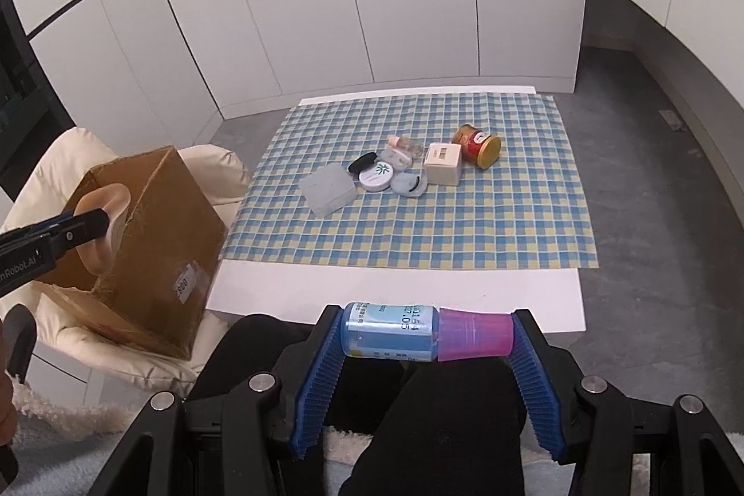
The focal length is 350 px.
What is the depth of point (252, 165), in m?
1.36
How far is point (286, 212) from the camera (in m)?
0.56
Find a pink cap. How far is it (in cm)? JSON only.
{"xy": [465, 334], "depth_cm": 10.6}
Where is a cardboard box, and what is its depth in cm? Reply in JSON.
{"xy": [147, 303], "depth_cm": 37.5}
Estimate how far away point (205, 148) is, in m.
0.60
